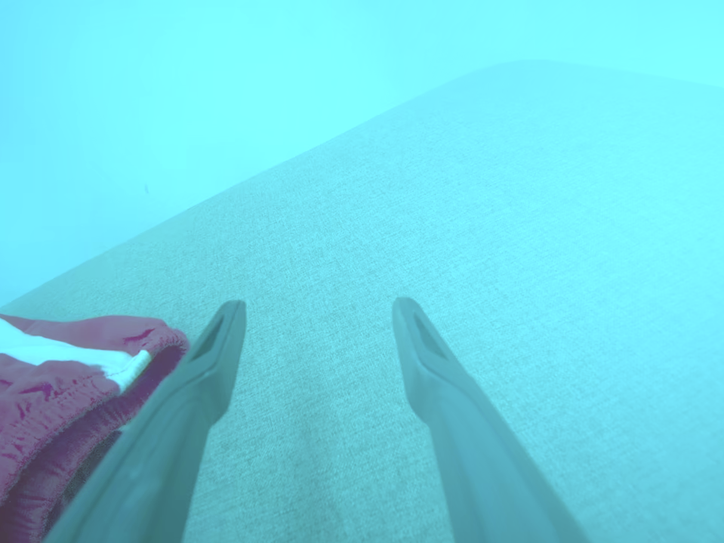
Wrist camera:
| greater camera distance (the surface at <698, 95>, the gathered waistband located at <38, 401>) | The surface at <698, 95>. |
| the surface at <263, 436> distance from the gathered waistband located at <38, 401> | 9.2 cm. |
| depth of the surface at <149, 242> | 33.0 cm. |
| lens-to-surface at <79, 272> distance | 33.8 cm. |
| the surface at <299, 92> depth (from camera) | 52.5 cm. |
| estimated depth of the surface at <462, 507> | 6.1 cm. |
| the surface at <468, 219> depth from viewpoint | 20.1 cm. |
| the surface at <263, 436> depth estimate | 13.9 cm. |
